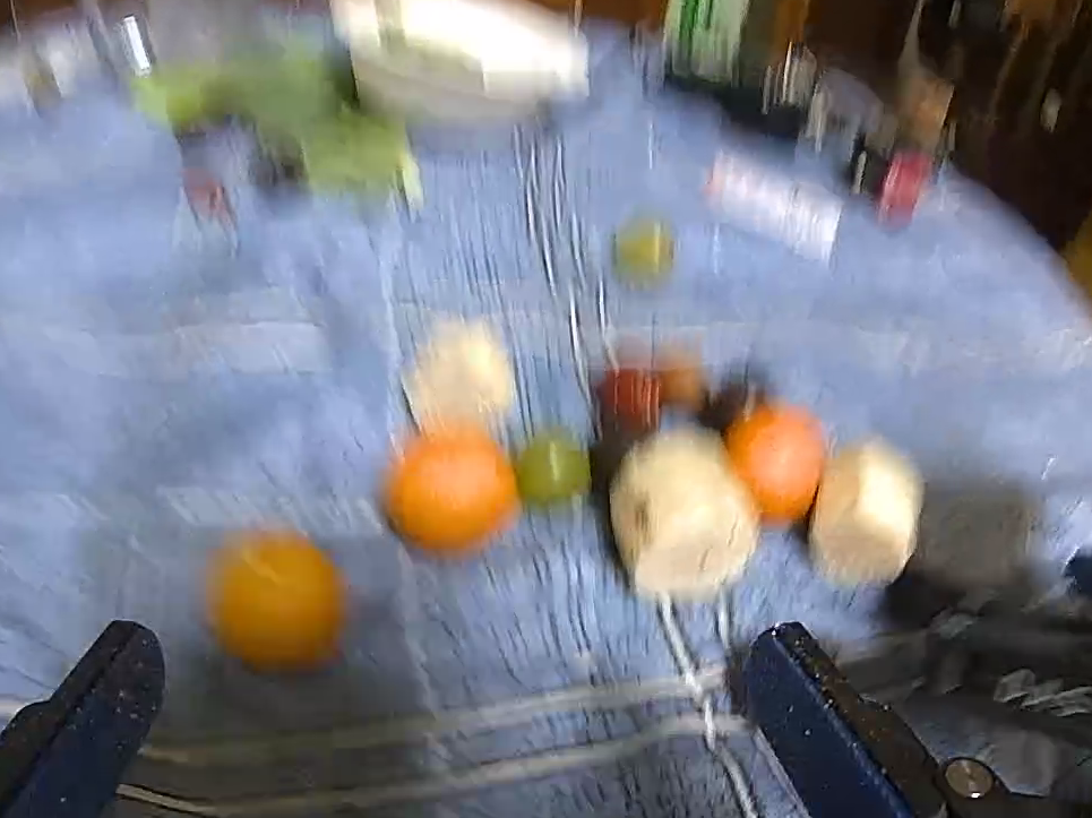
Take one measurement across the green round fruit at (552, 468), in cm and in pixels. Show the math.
True span: about 2.1 cm
Edge pixels: (545, 429), (559, 503)
Span in pixels = sqrt((559 - 545)^2 + (503 - 429)^2) = 75 px
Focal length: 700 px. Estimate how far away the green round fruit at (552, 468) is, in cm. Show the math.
Depth = focal length * true span / span in pixels = 700 * 2.1 / 75 = 19.6 cm
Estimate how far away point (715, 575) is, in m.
0.18
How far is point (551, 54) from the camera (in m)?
0.39
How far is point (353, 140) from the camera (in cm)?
35.1
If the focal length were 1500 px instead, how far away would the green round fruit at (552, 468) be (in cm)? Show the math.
Depth = focal length * true span / span in pixels = 1500 * 2.1 / 75 = 42.0 cm
